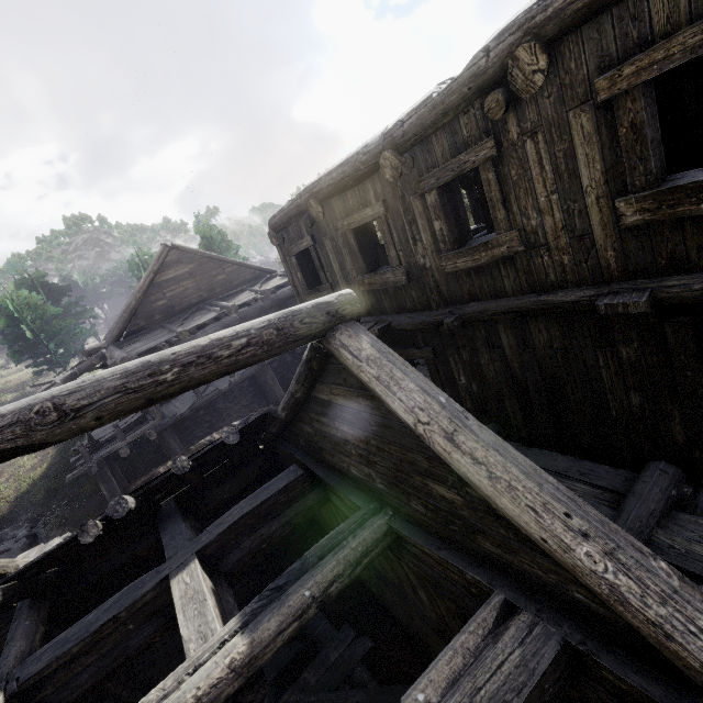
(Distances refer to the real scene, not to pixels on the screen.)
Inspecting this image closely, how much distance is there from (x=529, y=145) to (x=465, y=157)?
0.78 meters

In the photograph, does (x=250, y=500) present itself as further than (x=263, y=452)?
No

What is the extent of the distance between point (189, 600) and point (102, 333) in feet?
265

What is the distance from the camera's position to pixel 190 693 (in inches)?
132

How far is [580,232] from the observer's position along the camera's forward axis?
3975 mm

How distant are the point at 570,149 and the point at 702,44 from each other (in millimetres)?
1093

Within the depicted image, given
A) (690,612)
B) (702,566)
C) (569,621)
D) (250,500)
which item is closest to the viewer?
(690,612)

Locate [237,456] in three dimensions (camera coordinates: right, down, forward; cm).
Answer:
(-225, 208, 696)

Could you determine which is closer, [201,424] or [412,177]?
[412,177]

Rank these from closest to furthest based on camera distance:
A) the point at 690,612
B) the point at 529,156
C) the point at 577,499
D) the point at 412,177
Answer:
the point at 690,612
the point at 577,499
the point at 529,156
the point at 412,177

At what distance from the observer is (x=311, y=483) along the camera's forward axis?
6.21 m

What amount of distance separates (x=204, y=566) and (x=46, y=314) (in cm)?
3107

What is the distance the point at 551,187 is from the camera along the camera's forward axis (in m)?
3.98

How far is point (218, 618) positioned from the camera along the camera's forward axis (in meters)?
4.08

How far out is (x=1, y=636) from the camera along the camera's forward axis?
5.89 m

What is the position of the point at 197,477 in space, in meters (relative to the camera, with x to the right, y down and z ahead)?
(-2.81, 2.29, 6.40)

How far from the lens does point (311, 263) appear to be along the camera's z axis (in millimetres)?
8898

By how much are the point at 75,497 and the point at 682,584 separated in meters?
20.6

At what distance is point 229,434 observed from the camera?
6.07 meters

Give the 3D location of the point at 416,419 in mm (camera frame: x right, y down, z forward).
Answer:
(592, 612, 3184)

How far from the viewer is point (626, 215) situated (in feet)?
11.6

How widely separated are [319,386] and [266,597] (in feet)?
8.42

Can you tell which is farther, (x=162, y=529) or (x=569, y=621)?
(x=162, y=529)
